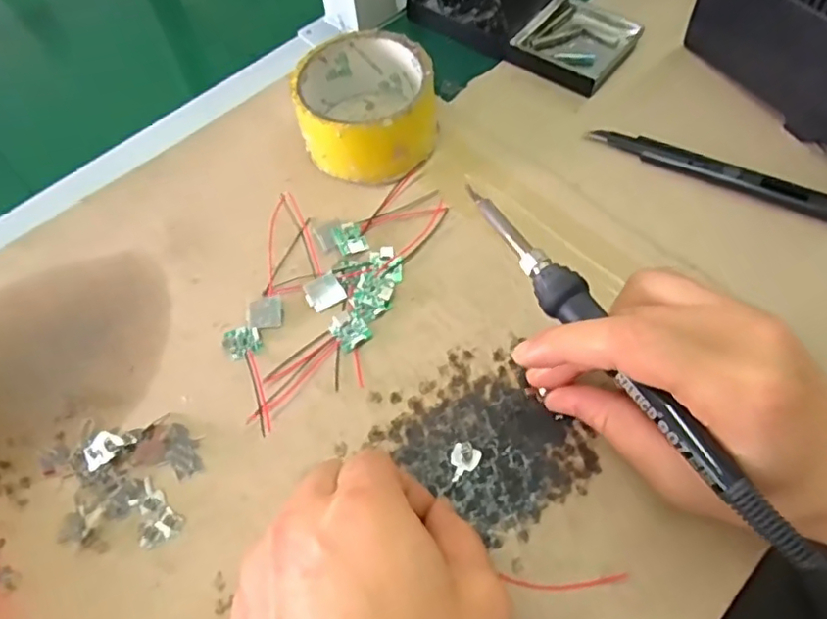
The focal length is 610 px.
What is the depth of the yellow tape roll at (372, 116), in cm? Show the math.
Endpoints: (363, 30), (363, 183)
Real size ≈ 9.6 cm
Size in the image = 183 − 30 = 153 px
Depth = focal length × real size / size in the image = 610 × 9.6 / 153 = 38.3 cm
